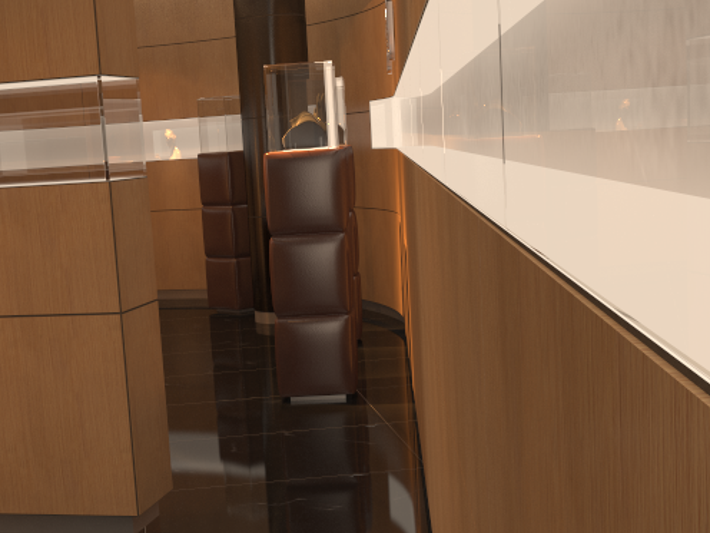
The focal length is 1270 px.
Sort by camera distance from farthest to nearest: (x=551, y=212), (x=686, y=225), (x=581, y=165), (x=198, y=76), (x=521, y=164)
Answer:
1. (x=198, y=76)
2. (x=521, y=164)
3. (x=551, y=212)
4. (x=581, y=165)
5. (x=686, y=225)

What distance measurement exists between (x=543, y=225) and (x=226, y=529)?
14.2 feet

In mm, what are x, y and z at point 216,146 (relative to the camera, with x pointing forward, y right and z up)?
(11809, -1283, 1103)

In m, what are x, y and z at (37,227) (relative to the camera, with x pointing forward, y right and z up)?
(4.98, -1.26, 0.16)

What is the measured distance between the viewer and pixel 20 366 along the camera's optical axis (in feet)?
16.6

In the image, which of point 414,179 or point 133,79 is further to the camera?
point 133,79

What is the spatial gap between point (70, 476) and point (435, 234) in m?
2.61

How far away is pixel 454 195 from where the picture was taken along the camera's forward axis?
2228mm

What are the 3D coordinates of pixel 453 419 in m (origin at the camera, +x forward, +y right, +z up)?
(2.60, 0.20, -0.31)

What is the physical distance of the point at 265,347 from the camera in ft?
32.1

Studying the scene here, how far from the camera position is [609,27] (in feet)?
2.31

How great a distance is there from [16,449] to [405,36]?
2286 millimetres

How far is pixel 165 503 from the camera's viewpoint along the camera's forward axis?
5.57 metres

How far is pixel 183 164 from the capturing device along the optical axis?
13052mm

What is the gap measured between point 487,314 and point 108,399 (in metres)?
3.65

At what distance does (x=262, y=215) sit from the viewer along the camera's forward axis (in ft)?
36.0

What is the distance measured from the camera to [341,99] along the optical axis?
9.55 meters

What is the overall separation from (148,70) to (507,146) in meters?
12.1

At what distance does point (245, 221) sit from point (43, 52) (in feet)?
22.8

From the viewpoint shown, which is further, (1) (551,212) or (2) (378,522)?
(2) (378,522)

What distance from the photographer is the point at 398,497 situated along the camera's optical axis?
5.49m

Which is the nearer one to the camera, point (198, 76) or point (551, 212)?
point (551, 212)

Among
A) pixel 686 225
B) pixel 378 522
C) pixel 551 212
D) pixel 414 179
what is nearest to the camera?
pixel 686 225
